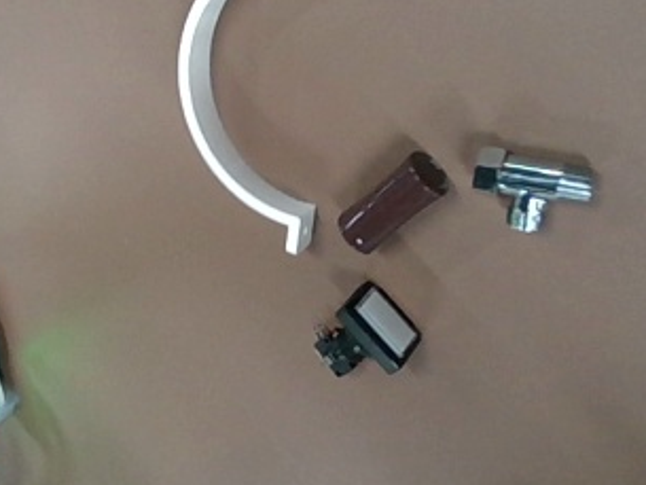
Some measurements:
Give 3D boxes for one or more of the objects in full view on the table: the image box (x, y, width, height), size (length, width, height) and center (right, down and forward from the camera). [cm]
- chrome metal pipe fitting: [472, 146, 123, 87]; [5.8, 3.7, 1.7]; [10.9, -2.7, 44.6] cm
- dark brown cylinder: [339, 150, 110, 104]; [6.3, 2.7, 2.4]; [4.0, -2.4, 47.4] cm
- small black electronic component: [313, 282, 108, 95]; [6.1, 5.0, 3.2]; [2.3, 6.0, 51.6] cm

